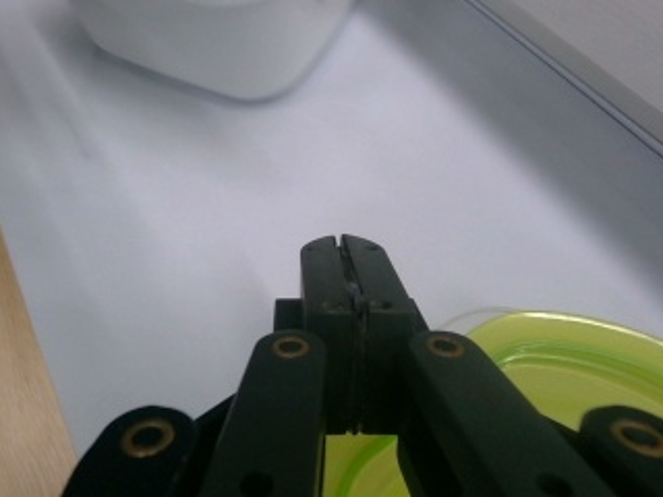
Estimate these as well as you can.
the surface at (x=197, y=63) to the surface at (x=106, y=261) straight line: 4.2 in
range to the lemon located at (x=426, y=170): not in view
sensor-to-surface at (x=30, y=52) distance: 8.4 in
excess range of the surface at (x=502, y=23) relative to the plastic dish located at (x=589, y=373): 2.7 in
